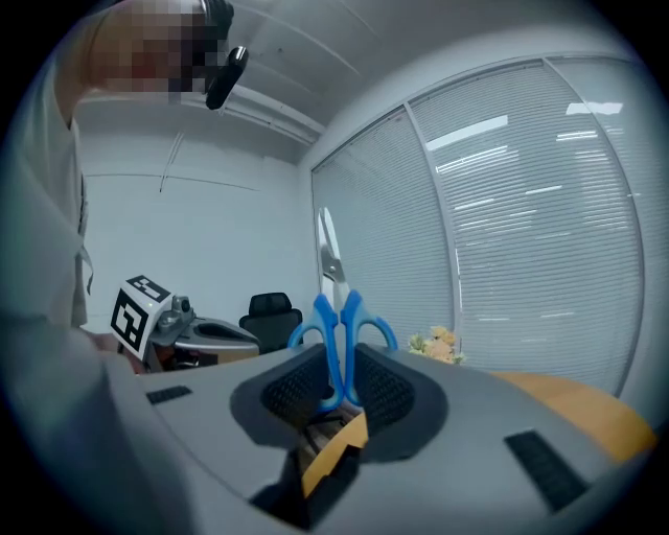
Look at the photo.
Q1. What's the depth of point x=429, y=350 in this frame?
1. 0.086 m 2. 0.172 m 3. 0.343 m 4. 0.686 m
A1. 3. 0.343 m

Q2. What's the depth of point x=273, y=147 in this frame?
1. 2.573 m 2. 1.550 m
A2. 2. 1.550 m

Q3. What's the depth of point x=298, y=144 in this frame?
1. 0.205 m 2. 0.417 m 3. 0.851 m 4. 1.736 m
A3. 4. 1.736 m

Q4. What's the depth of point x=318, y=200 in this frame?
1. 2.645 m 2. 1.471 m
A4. 2. 1.471 m

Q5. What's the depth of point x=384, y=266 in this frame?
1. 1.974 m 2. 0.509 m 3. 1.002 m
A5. 3. 1.002 m

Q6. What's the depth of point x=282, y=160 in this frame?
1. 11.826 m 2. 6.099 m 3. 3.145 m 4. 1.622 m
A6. 4. 1.622 m

